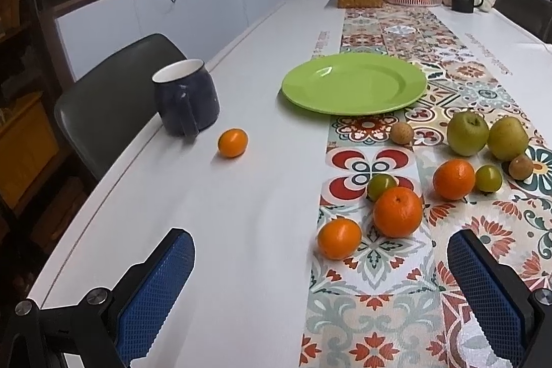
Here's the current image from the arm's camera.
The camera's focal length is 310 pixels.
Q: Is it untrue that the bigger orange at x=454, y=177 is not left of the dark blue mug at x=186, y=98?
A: no
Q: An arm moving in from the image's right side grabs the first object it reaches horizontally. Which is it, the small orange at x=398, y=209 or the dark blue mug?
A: the small orange
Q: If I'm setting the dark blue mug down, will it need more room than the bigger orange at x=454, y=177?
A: yes
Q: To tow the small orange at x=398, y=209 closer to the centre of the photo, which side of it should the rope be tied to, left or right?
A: left
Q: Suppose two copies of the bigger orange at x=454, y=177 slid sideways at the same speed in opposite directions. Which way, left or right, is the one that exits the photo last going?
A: left
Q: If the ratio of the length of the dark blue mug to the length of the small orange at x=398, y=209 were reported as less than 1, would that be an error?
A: yes
